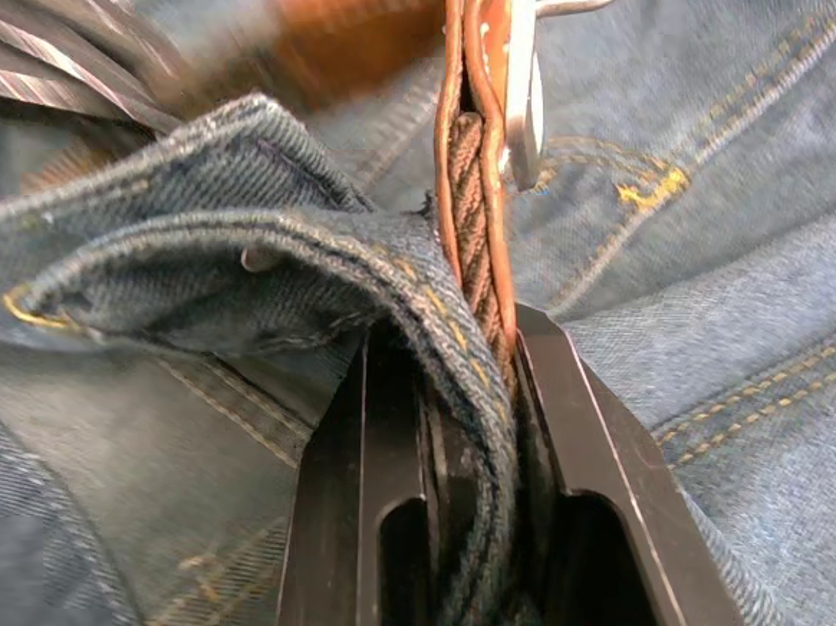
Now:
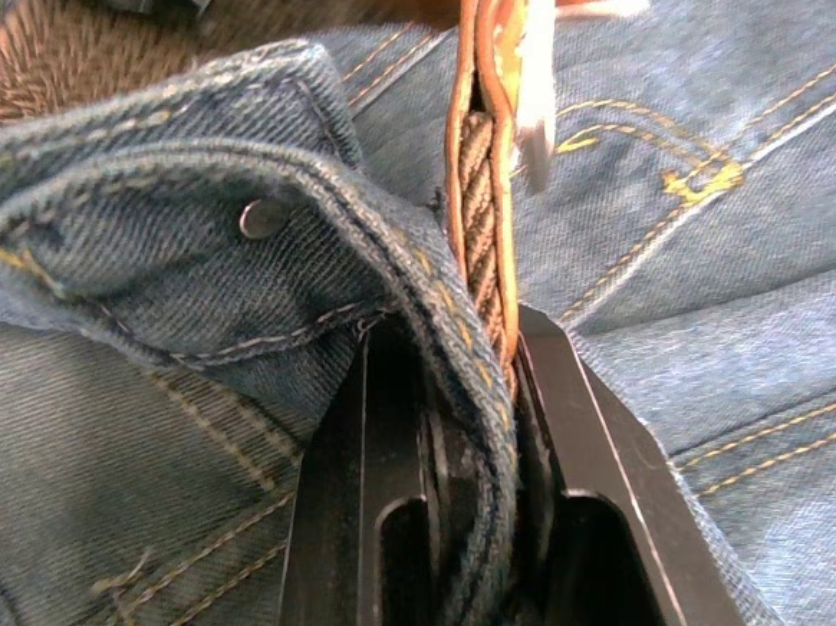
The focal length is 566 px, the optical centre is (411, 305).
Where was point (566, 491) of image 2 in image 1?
on the gripper
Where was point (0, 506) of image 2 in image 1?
[114, 514]
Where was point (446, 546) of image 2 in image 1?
on the gripper
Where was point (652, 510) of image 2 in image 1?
on the gripper
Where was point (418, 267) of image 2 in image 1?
moved
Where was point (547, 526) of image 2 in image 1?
on the gripper
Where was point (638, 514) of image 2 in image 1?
on the gripper
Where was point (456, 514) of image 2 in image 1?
on the gripper
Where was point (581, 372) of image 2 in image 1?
on the gripper
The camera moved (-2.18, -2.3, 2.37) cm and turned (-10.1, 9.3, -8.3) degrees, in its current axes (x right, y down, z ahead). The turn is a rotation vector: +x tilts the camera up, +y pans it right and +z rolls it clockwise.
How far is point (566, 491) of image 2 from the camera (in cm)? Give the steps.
Match in image 1: it moves with the camera, so can't triangulate
Estimated depth ≈ 5.5 cm
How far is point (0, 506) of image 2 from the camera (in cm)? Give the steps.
Match in image 1: (114, 514)
Lens distortion: small
Without the rotation = (114, 514) rotated by (10.1, -9.3, 8.3) degrees = (-21, 369)
Shift in y = 369 - 506 = -137 px
Pixels from centre = 369 - 305 = 64 px
Depth = (focal length * move down - pixels from centre * move ahead) / shift = (566 * (-2.3) - 64 * 2.37) / (-137) = (-1301.8 - 151.68) / (-137) = -1453.48 / (-137) = 10.6 cm
